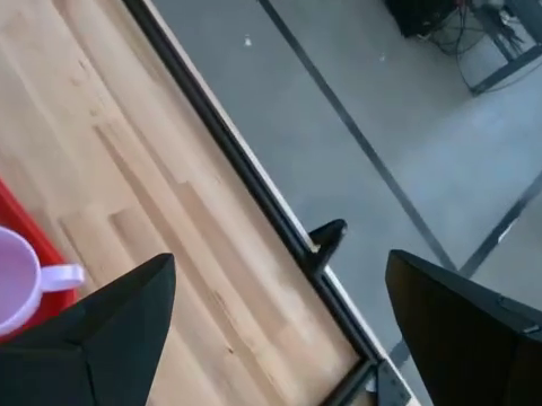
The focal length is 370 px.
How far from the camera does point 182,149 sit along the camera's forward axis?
19.06 inches

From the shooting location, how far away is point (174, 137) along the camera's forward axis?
485 millimetres

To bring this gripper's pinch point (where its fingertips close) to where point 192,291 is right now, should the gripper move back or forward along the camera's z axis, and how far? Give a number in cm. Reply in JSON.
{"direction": "forward", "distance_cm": 31.6}

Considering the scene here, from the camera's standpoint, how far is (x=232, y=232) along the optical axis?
1.561 feet

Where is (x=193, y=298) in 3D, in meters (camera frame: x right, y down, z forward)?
(-0.091, 0.111, 0.424)

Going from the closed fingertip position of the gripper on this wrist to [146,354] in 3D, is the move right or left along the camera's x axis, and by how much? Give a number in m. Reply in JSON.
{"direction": "left", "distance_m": 0.031}

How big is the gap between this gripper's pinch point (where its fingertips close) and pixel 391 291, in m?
0.031

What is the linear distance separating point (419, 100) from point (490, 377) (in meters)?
2.501

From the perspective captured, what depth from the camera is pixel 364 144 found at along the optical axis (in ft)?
6.392

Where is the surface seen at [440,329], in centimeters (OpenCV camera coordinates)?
(3.7, 2.8, 8.3)

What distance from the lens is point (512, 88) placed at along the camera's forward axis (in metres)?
2.921

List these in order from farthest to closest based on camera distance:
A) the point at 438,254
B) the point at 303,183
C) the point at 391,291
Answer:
the point at 438,254 > the point at 303,183 > the point at 391,291

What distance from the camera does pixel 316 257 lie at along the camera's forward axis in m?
0.491

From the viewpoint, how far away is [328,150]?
181.2 centimetres

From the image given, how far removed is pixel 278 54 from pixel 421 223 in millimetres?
1137

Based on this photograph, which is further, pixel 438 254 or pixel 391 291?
pixel 438 254

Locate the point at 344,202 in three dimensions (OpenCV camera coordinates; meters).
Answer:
(0.341, -0.003, 1.744)

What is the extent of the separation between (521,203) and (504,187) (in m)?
0.160

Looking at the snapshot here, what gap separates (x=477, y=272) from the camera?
1.992m

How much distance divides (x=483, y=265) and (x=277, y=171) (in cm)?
127.8

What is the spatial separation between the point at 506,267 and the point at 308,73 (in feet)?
5.017

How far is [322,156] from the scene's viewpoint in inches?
70.22

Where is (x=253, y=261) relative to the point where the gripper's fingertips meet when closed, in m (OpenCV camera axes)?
(-0.026, 0.056, 0.367)

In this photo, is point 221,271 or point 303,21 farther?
point 303,21

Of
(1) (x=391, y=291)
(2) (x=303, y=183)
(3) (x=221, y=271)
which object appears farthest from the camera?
(2) (x=303, y=183)

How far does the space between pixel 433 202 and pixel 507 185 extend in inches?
29.49

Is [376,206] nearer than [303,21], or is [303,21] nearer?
[376,206]
